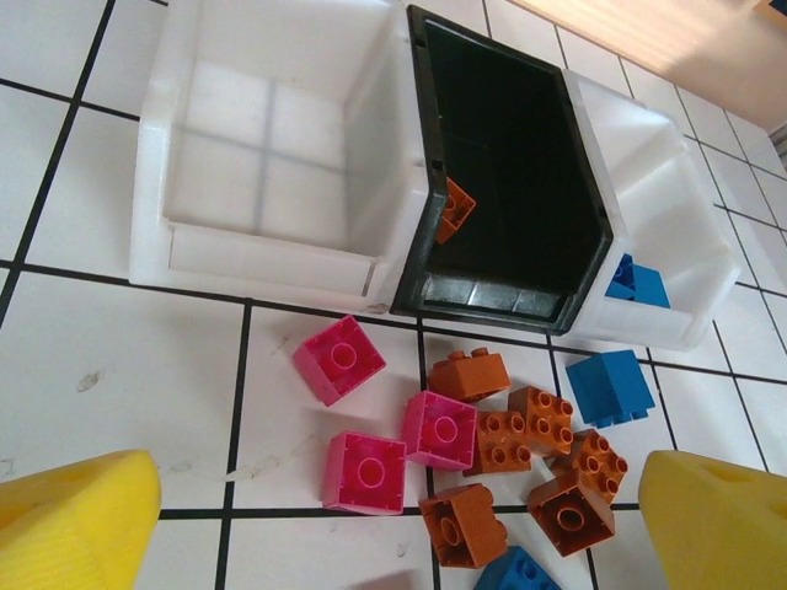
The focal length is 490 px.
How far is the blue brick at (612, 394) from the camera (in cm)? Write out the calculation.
True size ≈ 4.3 cm
Endpoints: (599, 354), (622, 422)
Apparent size = √((622 - 599)² + (422 - 354)²) = 72 px
Distance from the camera = focal length × true size / apparent size = 490 × 4.3 / 72 = 29.3 cm
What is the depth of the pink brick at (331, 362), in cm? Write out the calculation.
True size ≈ 3.7 cm
Endpoints: (306, 381), (367, 338)
Apparent size = √((367 - 306)² + (381 - 338)²) = 75 px
Distance from the camera = focal length × true size / apparent size = 490 × 3.7 / 75 = 24.2 cm
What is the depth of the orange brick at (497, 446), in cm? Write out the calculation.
True size ≈ 3.0 cm
Endpoints: (497, 412), (497, 472)
Apparent size = 472 - 412 = 60 px
Distance from the camera = focal length × true size / apparent size = 490 × 3.0 / 60 = 24.5 cm
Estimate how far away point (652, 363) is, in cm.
36.7
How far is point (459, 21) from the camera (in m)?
0.457
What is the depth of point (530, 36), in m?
0.506
